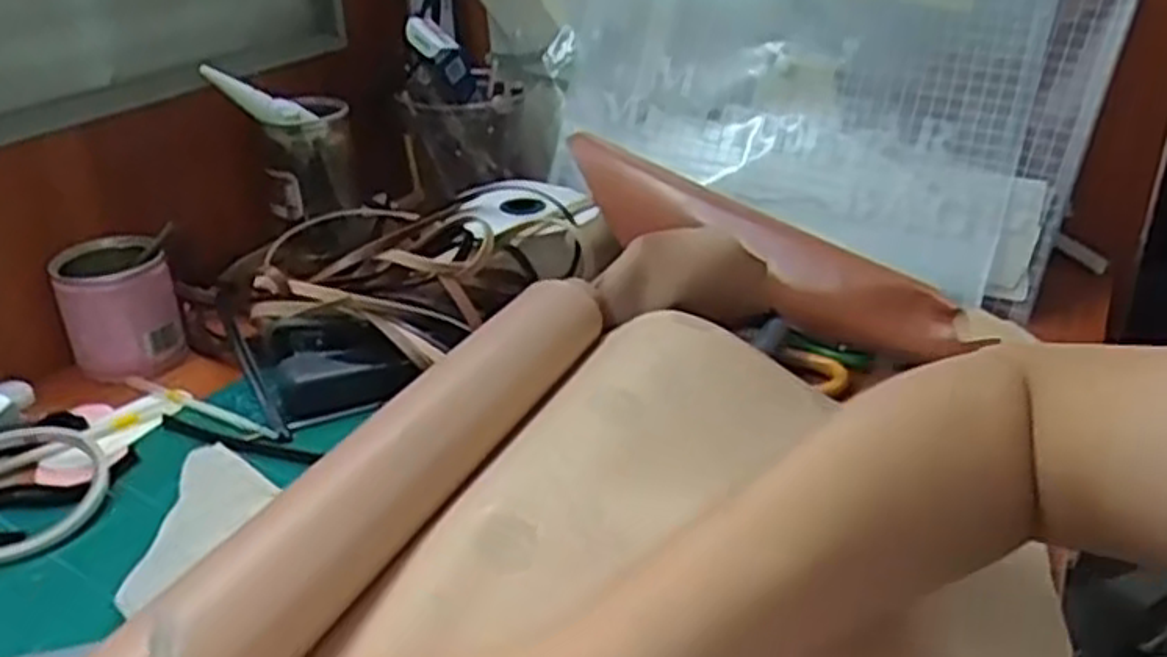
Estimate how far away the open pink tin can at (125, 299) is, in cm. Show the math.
Edge pixels: (107, 235), (139, 376)
Actual size ≈ 8.9 cm
Apparent size = sqrt((139 - 107)^2 + (376 - 235)^2) = 145 px
Focal length ≈ 970 px
Depth = focal length * actual size / apparent size = 970 * 8.9 / 145 = 59.5 cm
